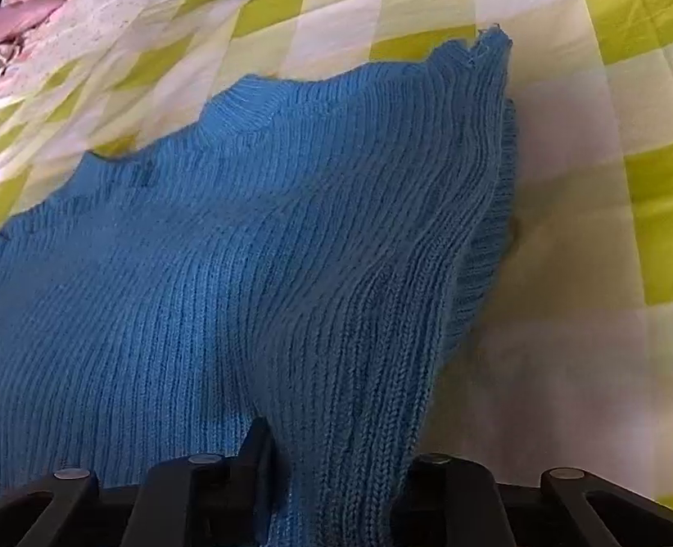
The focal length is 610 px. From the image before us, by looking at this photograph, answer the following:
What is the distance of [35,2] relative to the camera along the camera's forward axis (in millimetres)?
942

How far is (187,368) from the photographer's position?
16.4cm

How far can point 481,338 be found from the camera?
17.8 centimetres

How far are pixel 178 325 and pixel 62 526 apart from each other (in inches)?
4.13

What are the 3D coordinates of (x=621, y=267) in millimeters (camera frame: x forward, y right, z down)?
(168, 85, -2)

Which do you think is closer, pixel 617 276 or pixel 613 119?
pixel 617 276

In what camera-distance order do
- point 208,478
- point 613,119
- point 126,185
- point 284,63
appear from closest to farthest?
point 208,478 < point 613,119 < point 126,185 < point 284,63

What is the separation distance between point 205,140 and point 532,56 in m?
0.14

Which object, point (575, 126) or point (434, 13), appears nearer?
point (575, 126)

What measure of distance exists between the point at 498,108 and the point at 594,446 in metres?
0.11

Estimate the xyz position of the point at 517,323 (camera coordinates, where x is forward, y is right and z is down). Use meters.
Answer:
(0.176, 0.054, 0.015)

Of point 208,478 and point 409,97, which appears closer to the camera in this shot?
point 208,478

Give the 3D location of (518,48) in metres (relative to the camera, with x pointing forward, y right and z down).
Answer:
(0.251, 0.081, -0.100)

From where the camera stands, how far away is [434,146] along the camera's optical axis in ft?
0.59

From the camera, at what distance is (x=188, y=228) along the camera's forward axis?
21.1 cm

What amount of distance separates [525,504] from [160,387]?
0.363ft

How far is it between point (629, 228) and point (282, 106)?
14.0cm

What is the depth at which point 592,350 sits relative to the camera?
160 mm

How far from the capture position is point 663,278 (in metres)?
0.16

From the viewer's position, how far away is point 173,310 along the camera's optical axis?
0.575ft

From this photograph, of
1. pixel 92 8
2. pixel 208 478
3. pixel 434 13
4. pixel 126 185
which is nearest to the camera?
pixel 208 478

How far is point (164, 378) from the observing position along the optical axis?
6.46 inches

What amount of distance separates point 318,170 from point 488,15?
0.468 feet
